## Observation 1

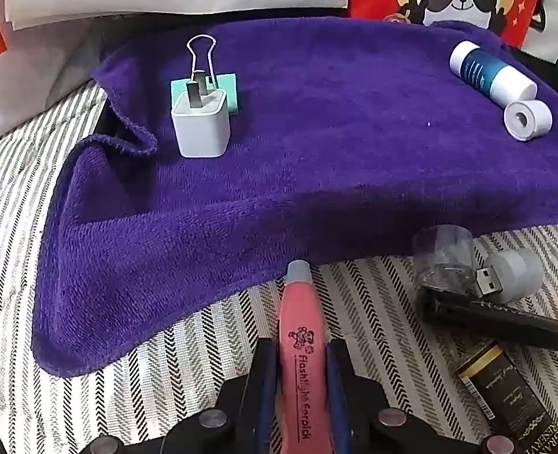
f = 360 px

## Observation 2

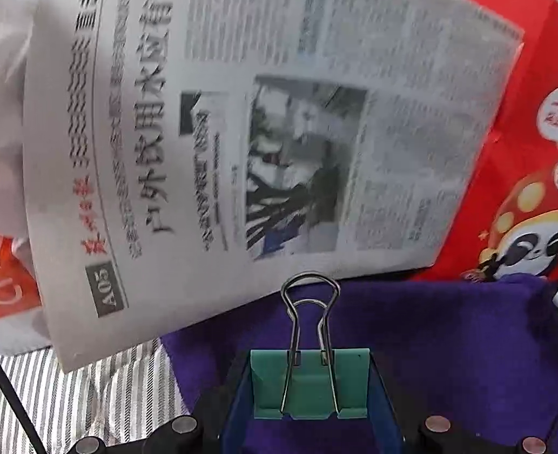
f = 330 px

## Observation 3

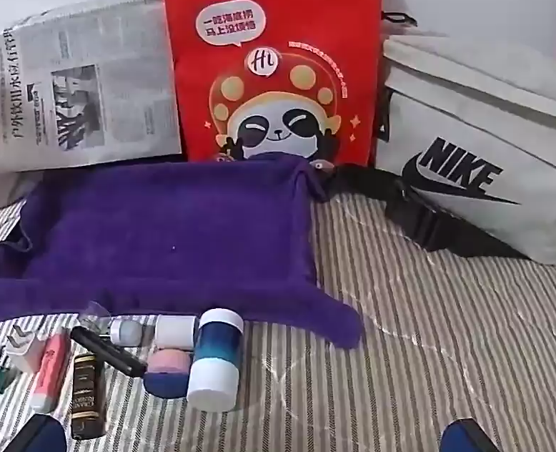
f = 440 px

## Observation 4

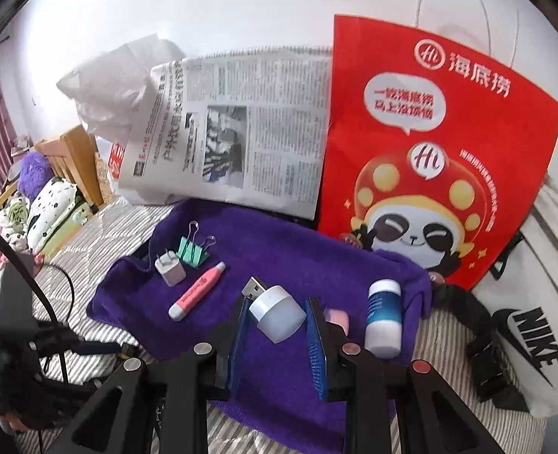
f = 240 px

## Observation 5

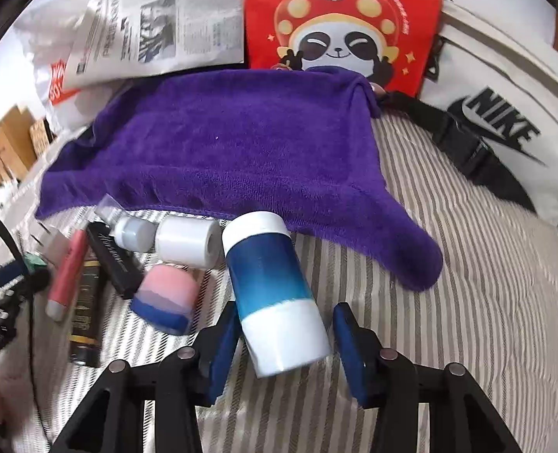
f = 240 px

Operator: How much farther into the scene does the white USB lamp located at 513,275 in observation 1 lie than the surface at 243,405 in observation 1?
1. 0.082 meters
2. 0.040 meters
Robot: 2.
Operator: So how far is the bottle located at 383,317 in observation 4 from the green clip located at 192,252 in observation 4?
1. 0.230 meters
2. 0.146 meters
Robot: 1.
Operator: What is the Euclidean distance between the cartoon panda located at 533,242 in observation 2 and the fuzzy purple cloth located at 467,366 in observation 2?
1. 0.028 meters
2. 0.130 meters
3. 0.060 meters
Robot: 2.
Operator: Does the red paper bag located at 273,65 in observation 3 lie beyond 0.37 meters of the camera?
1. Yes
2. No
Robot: 1.
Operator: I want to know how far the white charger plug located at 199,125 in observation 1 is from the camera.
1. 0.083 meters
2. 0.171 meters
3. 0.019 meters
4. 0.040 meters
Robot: 2.
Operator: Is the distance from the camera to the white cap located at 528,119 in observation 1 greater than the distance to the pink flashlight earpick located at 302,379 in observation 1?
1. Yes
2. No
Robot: 1.
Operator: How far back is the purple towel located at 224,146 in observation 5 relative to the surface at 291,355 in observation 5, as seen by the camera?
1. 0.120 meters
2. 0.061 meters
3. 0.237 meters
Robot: 1.
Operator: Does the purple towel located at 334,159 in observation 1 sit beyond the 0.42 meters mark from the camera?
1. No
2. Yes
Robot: 1.
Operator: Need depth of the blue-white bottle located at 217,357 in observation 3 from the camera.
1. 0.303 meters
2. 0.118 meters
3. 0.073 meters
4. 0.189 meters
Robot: 1.
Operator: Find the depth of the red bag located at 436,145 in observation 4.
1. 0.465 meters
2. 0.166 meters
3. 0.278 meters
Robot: 2.
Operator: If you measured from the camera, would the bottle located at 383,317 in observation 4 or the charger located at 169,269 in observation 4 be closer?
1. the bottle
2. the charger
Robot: 1.
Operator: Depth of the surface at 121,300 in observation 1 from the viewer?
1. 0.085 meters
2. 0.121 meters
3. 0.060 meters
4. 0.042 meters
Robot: 2.
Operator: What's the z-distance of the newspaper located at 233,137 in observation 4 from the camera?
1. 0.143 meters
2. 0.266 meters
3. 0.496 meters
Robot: 2.
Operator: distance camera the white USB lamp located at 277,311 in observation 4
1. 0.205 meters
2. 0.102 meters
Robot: 2.
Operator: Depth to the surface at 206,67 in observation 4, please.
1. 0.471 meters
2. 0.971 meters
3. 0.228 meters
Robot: 3.
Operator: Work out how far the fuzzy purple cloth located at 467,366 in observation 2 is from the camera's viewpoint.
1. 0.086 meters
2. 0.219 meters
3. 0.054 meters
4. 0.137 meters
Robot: 2.
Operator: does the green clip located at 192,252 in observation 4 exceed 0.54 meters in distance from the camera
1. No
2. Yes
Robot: 1.
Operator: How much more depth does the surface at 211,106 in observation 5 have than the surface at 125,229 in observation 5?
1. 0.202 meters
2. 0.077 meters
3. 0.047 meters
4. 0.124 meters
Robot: 4.
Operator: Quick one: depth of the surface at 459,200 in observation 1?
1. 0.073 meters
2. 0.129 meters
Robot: 2.
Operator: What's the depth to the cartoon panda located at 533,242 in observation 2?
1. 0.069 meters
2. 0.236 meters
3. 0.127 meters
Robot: 2.
